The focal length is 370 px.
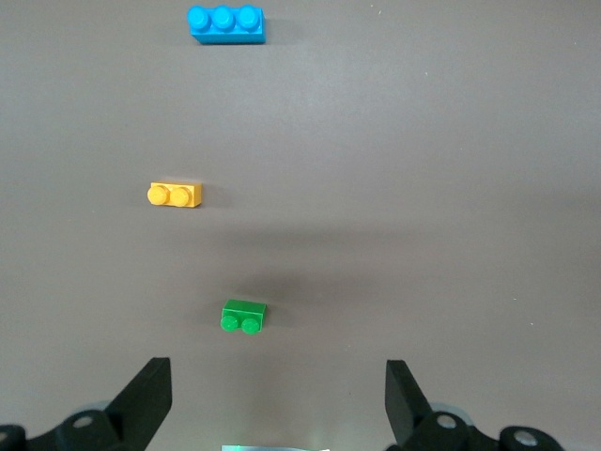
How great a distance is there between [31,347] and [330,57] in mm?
667

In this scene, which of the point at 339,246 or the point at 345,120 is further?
the point at 339,246

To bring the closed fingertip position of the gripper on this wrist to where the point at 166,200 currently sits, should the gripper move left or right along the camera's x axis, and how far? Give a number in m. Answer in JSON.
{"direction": "left", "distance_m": 0.182}

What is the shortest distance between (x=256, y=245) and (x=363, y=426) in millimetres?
373

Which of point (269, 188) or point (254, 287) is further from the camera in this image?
point (254, 287)

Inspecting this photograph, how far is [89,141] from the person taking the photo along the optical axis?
53.1 centimetres

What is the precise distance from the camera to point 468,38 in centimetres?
49.6

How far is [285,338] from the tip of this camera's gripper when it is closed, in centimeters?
45.1

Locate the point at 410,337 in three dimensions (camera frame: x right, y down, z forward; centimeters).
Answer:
(17.6, 17.8, 59.6)

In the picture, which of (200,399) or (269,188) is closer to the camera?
(269,188)

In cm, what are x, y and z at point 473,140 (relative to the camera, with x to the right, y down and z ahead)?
(24.7, -12.9, 52.6)

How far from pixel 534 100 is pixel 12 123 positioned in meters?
0.75

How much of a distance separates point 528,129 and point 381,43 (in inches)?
9.64

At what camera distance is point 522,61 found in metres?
0.50

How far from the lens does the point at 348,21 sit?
493 millimetres

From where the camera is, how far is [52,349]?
0.61m

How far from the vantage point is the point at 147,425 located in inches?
5.04

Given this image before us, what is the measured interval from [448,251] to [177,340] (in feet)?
1.51

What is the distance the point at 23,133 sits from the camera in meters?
0.53

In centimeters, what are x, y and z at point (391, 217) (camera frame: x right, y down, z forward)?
(13.3, -1.8, 55.2)

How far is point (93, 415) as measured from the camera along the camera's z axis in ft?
0.35

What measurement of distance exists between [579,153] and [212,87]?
1.775 ft

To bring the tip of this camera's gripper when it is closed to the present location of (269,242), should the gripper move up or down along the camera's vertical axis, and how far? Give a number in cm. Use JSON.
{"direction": "up", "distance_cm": 4.2}

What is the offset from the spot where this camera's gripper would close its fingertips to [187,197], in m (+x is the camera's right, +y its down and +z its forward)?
(-0.153, -0.107, 0.347)

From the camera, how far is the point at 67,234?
56.3cm
